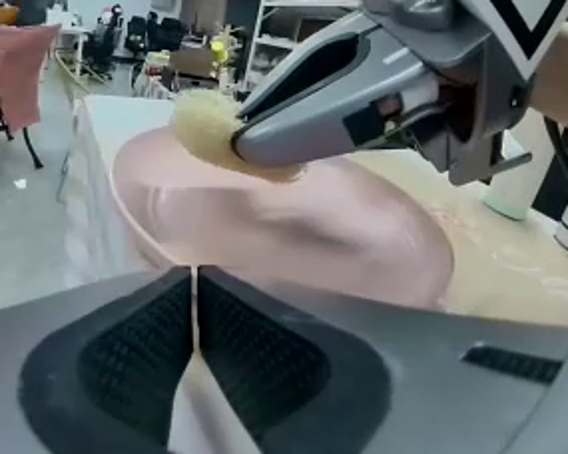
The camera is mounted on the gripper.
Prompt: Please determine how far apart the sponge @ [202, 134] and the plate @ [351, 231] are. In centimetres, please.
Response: approximately 15.2 centimeters

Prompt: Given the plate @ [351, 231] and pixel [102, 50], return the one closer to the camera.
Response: the plate @ [351, 231]

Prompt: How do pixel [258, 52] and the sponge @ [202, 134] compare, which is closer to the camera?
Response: the sponge @ [202, 134]

